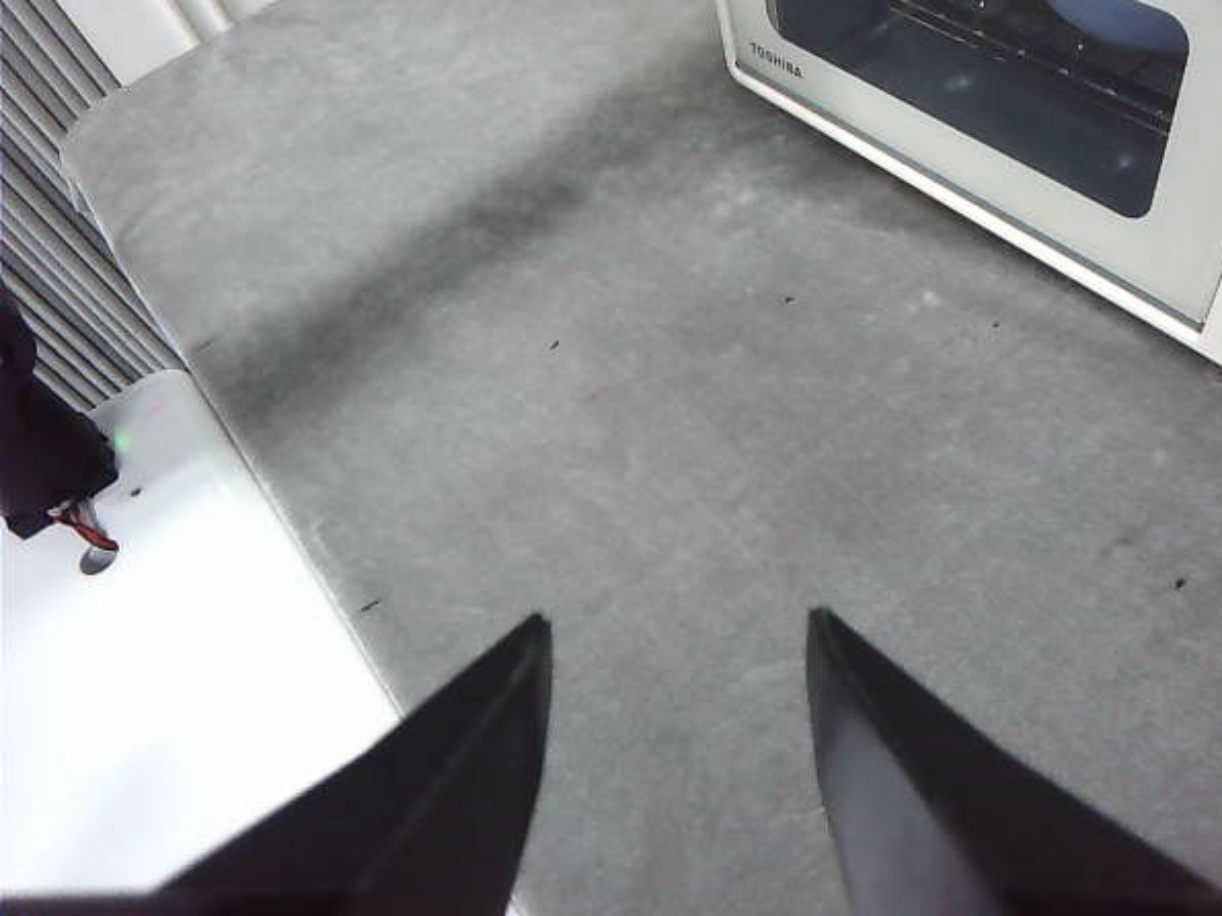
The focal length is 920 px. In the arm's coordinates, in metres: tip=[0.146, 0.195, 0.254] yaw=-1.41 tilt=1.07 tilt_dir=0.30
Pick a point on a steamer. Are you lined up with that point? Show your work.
Steamer: at (1027, 97)
Where the gripper would land if lowered straight down: below the image
Offset right in the image ≈ 0.110 m
Offset up in the image ≈ 0.273 m
Image right, in the arm's axes = (cos(yaw), sin(yaw)) = (cos(-1.41), sin(-1.41)) = (0.160, -0.987)
Image up, in the arm's axes = (-sin(yaw), cos(yaw)) = (0.987, 0.160)
Move = offset right × image right + offset up × image up = 0.110 × (0.160, -0.987) + 0.273 × (0.987, 0.160) = (0.287, -0.065) m
Goal = tip + move = (0.146, 0.195) + (0.287, -0.065) = (0.433, 0.130) m
Length of the move = √(0.287² + (-0.065)²) = 0.294 m
Lined up (within 0.02 m)? 0.294 ≥ 0.02, so no
